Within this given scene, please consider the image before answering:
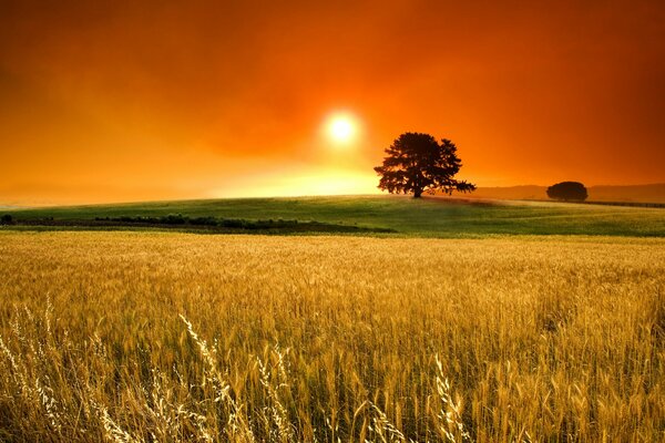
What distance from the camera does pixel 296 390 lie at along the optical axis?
3.29m

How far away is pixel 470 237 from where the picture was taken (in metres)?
37.3

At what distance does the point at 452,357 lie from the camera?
4086 millimetres

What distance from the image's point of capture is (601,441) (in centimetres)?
235

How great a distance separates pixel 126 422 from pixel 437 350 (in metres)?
2.67

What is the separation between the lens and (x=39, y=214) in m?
73.6

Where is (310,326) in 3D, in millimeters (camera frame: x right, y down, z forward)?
(-256, 1243, 5152)

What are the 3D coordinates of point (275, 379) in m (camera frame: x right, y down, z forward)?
(-0.45, 1.24, 3.40)

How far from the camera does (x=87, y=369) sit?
3334 mm

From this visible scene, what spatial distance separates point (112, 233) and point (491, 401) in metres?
35.0

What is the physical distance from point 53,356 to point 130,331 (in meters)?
0.98

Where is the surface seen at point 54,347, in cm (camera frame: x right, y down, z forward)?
(-256, 116, 401)

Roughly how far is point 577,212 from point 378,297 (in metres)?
65.5

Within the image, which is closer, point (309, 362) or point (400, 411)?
point (400, 411)

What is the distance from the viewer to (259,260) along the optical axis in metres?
13.5

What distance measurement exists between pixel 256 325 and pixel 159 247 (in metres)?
16.7

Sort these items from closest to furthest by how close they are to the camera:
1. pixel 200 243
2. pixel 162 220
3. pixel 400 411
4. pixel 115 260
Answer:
pixel 400 411 → pixel 115 260 → pixel 200 243 → pixel 162 220

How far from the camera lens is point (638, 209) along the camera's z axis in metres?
64.4

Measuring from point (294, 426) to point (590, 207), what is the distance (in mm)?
79479

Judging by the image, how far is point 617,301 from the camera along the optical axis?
636cm

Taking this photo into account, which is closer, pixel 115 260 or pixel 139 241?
pixel 115 260

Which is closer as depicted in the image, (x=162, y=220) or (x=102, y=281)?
(x=102, y=281)

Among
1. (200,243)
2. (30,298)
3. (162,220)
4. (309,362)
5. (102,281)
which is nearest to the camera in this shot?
(309,362)
